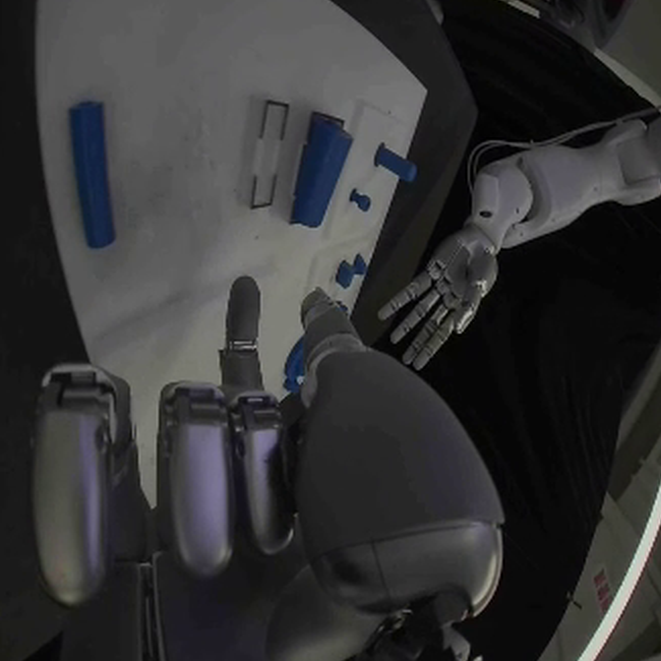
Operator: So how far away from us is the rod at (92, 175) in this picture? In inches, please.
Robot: approx. 3.0 in
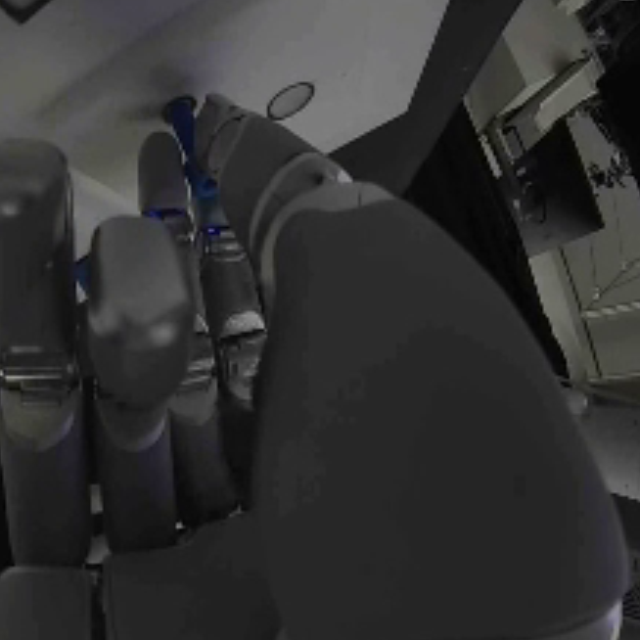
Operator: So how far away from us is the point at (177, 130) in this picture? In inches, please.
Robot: approx. 4.6 in
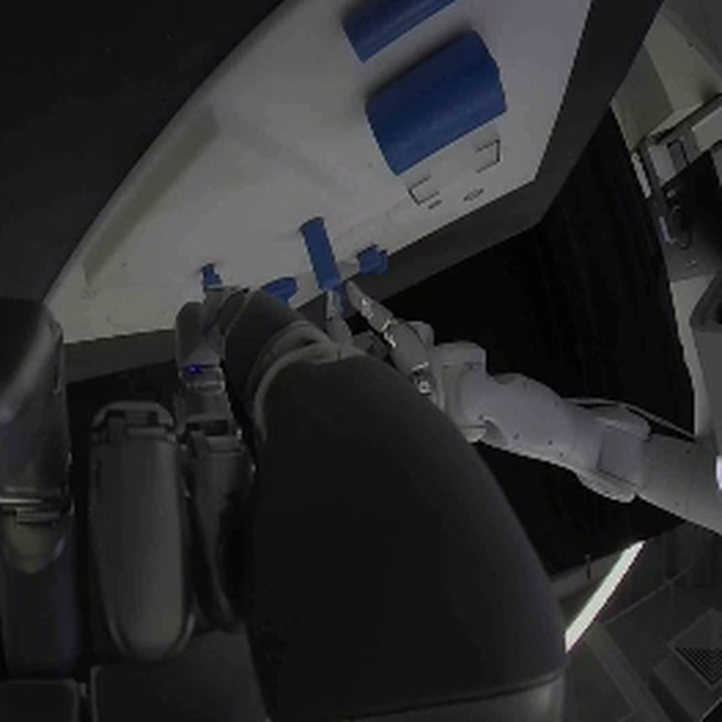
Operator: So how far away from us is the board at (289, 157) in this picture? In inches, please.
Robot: approx. 6.5 in
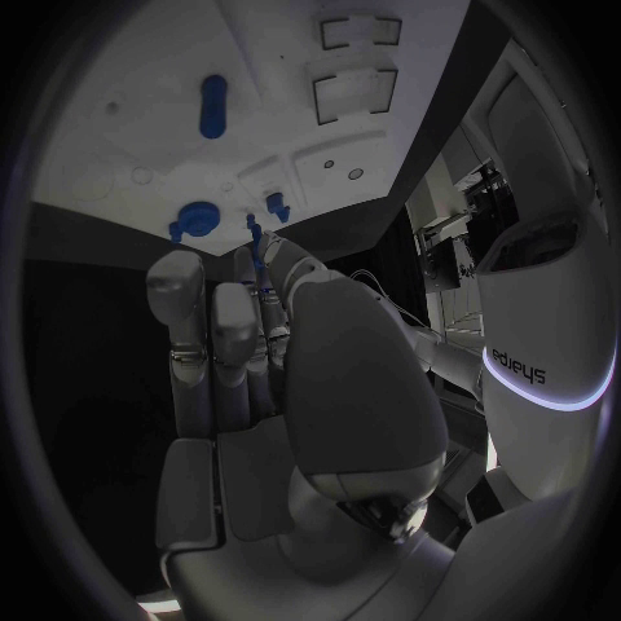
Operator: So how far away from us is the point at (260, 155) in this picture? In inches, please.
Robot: approx. 6.0 in
